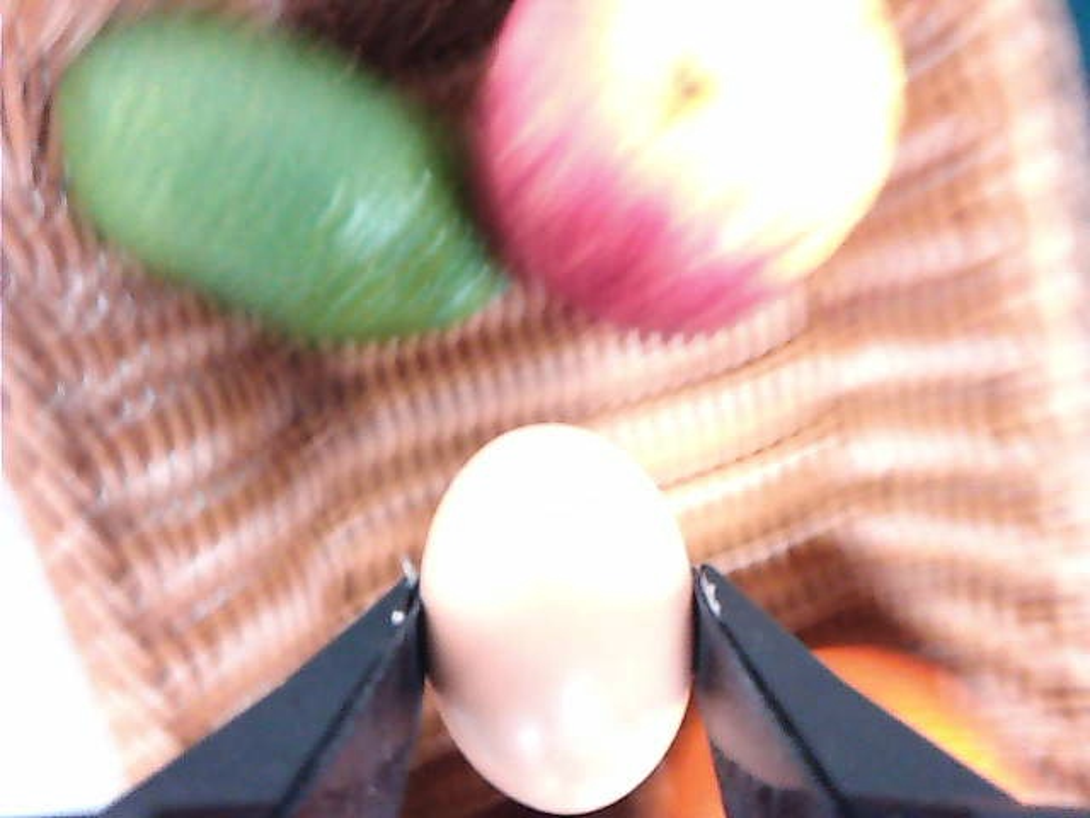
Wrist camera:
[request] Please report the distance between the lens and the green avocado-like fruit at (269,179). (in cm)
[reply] 13.0
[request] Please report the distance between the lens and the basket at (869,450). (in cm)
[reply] 18.8
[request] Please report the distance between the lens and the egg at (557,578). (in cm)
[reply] 10.8
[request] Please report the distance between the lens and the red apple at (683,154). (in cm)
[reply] 11.6
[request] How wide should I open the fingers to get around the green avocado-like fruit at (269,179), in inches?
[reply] 1.9
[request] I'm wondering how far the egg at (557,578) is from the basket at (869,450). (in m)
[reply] 0.110
